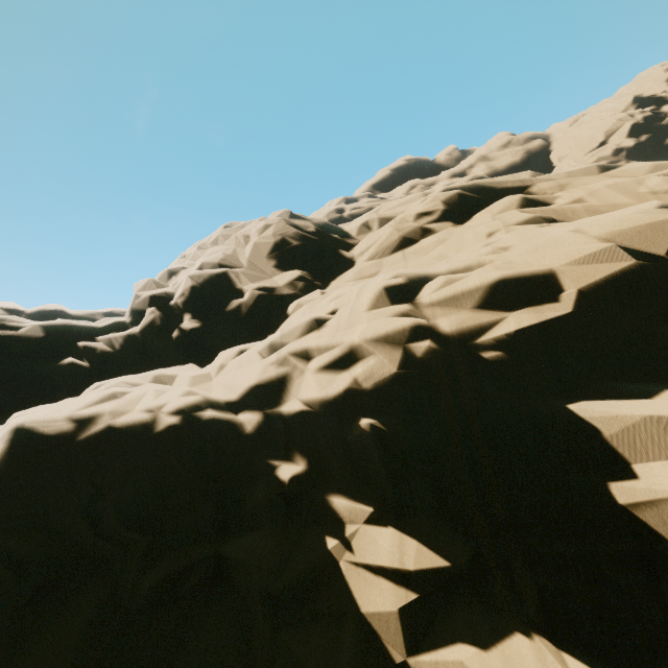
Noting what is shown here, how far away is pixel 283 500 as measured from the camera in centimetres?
607

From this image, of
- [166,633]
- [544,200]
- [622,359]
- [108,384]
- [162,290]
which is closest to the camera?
[622,359]

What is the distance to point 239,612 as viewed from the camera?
17.8ft

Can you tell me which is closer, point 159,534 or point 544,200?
point 159,534

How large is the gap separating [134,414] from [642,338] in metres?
8.44

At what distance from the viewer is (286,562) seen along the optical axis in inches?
208

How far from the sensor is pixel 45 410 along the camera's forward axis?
642cm

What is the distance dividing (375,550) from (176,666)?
3423mm

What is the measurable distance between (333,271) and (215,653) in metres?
11.2

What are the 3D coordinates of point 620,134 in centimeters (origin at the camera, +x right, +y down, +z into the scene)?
(4608, -3215, 5372)

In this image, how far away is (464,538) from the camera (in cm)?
473

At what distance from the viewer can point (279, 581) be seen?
5031 mm

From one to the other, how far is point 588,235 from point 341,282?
7.62 m

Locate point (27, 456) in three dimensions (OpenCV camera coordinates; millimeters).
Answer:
(-5123, 2051, 5586)

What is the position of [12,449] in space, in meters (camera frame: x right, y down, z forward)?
(-5.38, 1.93, 5.58)

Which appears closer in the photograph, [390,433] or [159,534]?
[390,433]

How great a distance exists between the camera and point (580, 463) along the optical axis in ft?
13.9

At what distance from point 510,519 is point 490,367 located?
6.91 ft

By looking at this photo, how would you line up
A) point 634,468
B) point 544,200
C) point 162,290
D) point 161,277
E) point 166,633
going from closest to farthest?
point 634,468
point 166,633
point 544,200
point 162,290
point 161,277

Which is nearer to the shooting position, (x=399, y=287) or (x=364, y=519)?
(x=364, y=519)

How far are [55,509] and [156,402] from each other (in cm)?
216

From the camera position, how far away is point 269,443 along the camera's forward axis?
6.80m

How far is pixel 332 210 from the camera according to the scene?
6025cm
